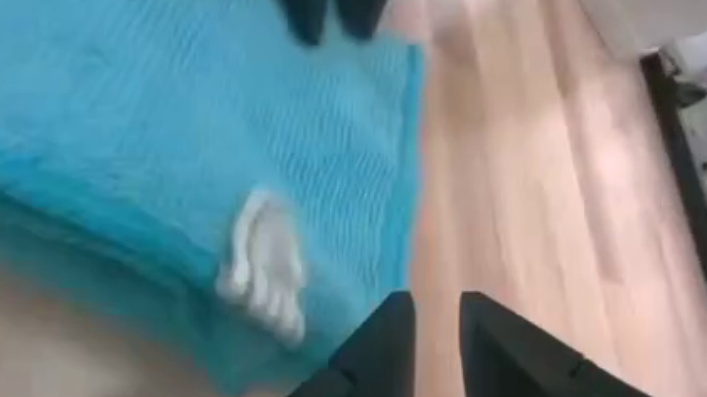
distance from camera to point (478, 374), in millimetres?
Roughly 89mm.
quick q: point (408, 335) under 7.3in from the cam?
Yes.
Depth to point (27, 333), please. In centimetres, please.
Roughly 10.0cm.
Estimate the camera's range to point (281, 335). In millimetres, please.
Roughly 128mm.
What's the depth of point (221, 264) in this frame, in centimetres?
Roughly 12.2cm.
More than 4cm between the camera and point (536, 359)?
Yes.
